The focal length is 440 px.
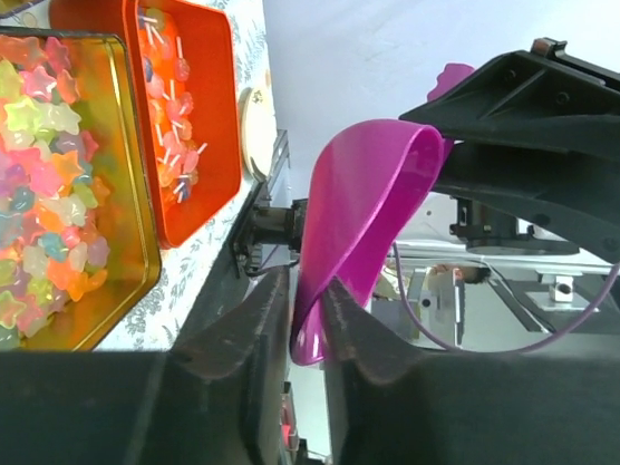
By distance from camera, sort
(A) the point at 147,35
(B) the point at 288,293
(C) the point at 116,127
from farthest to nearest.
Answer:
1. (A) the point at 147,35
2. (C) the point at 116,127
3. (B) the point at 288,293

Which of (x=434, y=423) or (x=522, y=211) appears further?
(x=522, y=211)

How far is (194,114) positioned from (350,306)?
1.342ft

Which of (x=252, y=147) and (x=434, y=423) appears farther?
(x=252, y=147)

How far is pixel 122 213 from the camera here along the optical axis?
1.013 feet

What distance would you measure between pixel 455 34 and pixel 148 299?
2.218 ft

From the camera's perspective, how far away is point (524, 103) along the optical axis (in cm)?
21.3

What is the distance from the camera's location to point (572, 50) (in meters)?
0.746

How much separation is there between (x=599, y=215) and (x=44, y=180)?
0.301 m

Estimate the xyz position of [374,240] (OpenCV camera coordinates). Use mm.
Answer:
(29, 3, 200)

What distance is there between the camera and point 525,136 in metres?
0.198

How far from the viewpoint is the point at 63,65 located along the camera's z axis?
265mm

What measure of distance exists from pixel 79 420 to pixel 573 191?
0.243 metres

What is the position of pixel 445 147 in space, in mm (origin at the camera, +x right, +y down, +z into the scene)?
(67, -42, 215)

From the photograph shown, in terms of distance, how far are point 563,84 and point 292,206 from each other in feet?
1.711

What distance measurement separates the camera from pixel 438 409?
31mm

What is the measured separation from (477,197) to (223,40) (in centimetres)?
32.0

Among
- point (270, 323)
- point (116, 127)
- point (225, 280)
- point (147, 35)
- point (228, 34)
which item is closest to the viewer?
point (270, 323)

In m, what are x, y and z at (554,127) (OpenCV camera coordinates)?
(0.109, -0.047, 0.193)

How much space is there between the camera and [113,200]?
0.306m

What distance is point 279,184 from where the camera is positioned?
2.965 feet

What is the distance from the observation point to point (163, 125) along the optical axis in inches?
16.40

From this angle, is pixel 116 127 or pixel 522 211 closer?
pixel 522 211
